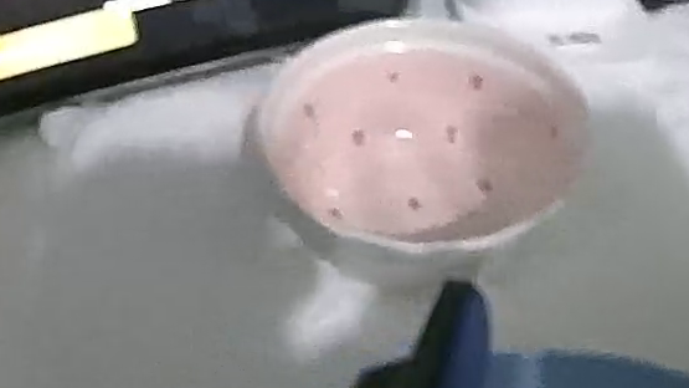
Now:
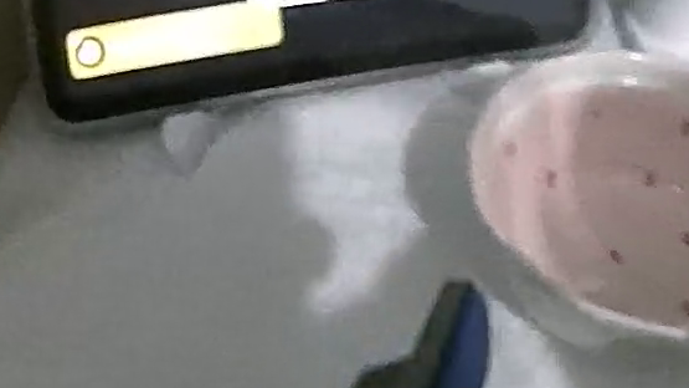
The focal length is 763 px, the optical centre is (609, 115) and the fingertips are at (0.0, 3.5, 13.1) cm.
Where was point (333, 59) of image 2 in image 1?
[180, 51]
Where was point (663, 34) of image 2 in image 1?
[480, 7]
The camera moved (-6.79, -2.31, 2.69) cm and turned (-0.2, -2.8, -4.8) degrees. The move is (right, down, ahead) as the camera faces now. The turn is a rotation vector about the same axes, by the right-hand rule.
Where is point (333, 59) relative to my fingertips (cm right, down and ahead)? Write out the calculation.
In image 1: (180, 51)
Lens distortion: too large to triangulate
Depth by eye ≈ 29.6 cm
Right of the camera ≈ -11.3 cm
Down from the camera ≈ -2.3 cm
From the fingertips = (right, down, depth) - fingertips = (-11.3, -2.3, 29.6) - (0.0, 3.5, 13.1) = (-11.3, -5.8, 16.5) cm
Between the fingers? no
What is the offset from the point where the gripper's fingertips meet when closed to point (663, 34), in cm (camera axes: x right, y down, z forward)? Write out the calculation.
In image 1: (480, 7)
Lens distortion: small
With the camera's turn undone = (480, 7) rotated by (0.2, 2.8, 4.8) degrees = (527, -4)
Disparity in x = 527 - 663 = -136 px
Pixels from centre = 527 - 609 = -82 px
Depth = (focal length · move right - pixels from centre · move ahead) / disparity = (763 · (-6.79) - (-82) · 2.69) / (-136) = (-5180.77 - (-220.58)) / (-136) = -4960.19 / (-136) = 36.5 cm
Right of the camera = (x - centre x) · depth / focal length = (663 - 609) · 36.5 / 763 = 2.6 cm
Down from the camera = (y - centre y) · depth / focal length = (34 - 115) · 36.5 / 763 = -3.9 cm
From the fingertips = (right, down, depth) - fingertips = (2.6, -3.9, 36.5) - (0.0, 3.5, 13.1) = (2.6, -7.4, 23.4) cm
Between the fingers? no
